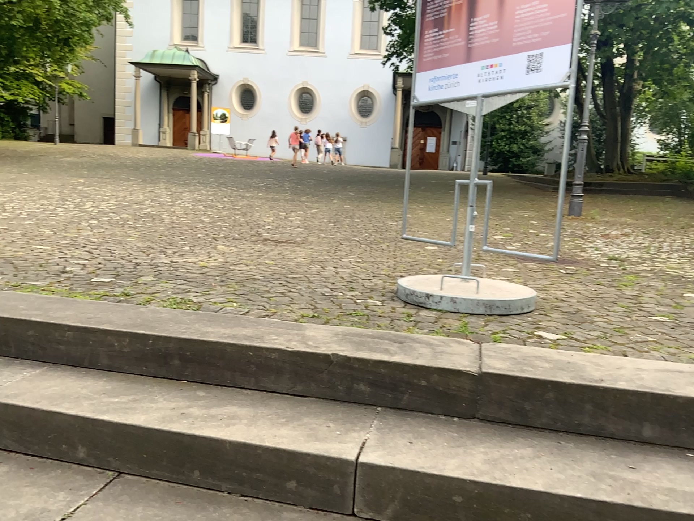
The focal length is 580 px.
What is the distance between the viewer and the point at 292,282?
3104 millimetres

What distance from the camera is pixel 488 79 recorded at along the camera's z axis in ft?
8.40

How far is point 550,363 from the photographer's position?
5.53 ft

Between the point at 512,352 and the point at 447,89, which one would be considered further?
the point at 447,89

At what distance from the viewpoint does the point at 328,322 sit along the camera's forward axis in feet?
7.27

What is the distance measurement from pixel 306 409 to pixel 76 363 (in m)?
0.83

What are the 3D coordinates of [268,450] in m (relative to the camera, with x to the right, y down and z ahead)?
(-0.18, 0.48, 1.45)

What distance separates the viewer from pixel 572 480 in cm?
135

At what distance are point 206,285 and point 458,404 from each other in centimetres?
162

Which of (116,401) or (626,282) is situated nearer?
(116,401)

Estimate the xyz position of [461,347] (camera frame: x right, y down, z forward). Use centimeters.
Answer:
(38, 28, 185)

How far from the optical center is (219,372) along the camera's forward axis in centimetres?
183

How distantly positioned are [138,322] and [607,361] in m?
1.49

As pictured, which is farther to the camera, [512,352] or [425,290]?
[425,290]

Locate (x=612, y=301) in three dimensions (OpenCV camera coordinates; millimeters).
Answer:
(1396, 208, 2982)

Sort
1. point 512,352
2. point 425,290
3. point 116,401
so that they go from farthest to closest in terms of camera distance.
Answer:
point 425,290 → point 512,352 → point 116,401

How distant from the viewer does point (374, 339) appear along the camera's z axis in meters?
1.96

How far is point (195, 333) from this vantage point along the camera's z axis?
1.91 m

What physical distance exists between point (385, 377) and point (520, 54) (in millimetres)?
1572

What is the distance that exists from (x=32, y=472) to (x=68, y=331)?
530 mm

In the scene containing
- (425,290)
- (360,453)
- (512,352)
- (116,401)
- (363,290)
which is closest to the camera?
(360,453)

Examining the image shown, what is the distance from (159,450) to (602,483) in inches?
43.4

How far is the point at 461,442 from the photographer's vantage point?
1528mm
